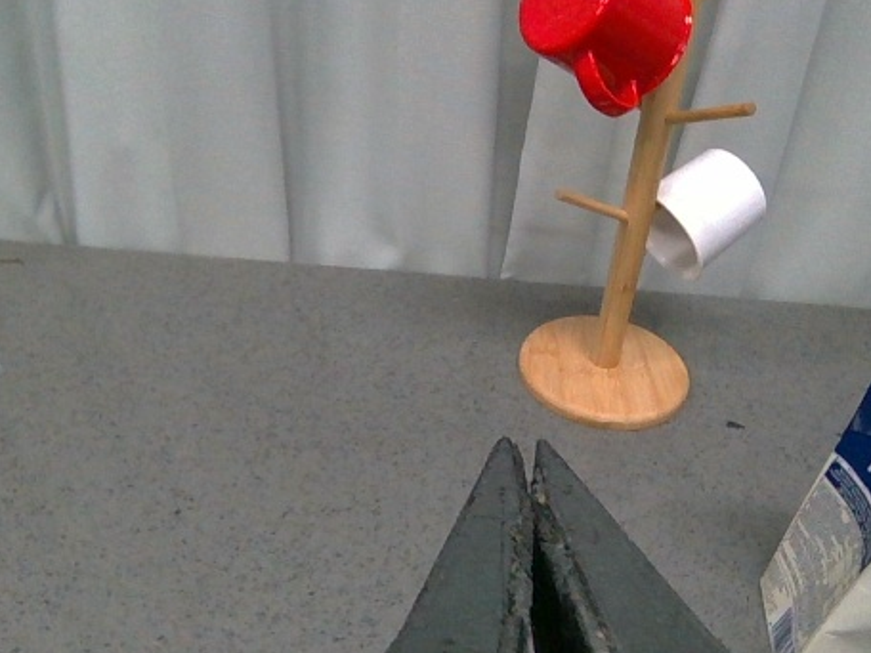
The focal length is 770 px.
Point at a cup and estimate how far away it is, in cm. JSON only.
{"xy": [713, 197], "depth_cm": 50.5}
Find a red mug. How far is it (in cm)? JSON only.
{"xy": [602, 16], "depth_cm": 38.2}
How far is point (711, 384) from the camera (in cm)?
59.1
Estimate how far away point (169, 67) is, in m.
0.61
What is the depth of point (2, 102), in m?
0.65
